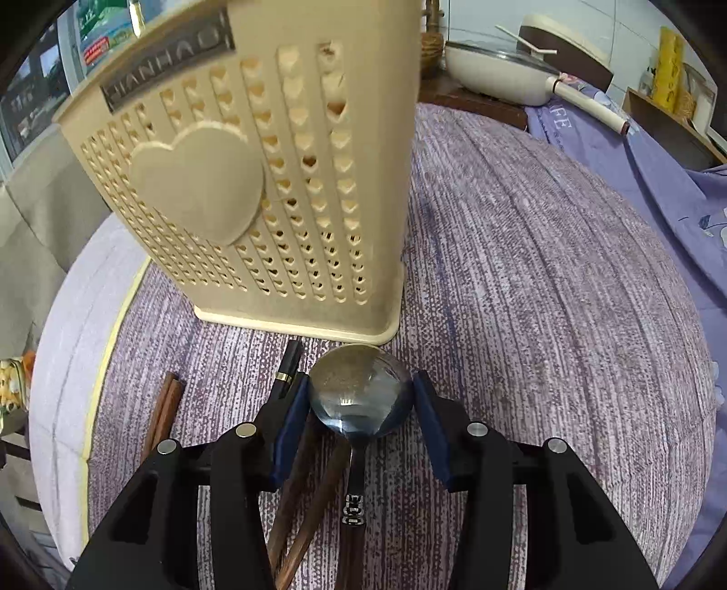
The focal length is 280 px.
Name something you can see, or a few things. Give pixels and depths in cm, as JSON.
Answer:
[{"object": "cream perforated holder", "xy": [255, 182], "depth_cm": 6.8}, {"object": "shiny steel spoon", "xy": [361, 396], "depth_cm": 9.9}]

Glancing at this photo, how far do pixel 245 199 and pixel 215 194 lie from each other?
1.1 cm

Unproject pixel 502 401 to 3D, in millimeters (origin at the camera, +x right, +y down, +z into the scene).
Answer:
(71, 48, 124)

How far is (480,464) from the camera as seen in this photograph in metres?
0.061

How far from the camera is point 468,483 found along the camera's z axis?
0.202 ft

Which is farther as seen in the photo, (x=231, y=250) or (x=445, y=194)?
(x=445, y=194)

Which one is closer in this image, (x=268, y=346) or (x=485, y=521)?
(x=485, y=521)

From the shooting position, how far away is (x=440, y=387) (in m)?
0.131

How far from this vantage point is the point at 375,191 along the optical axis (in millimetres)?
68

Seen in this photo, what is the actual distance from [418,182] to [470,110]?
400 mm

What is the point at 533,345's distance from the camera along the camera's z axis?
13.9cm

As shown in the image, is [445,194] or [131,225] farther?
[445,194]

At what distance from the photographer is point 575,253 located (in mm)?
177

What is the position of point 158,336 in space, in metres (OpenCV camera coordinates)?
(-0.142, 0.021, 0.156)

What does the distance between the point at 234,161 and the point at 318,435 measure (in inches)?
4.62

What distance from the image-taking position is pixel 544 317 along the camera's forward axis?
14.8cm

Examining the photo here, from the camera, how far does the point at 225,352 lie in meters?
0.148

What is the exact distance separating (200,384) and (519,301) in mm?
198
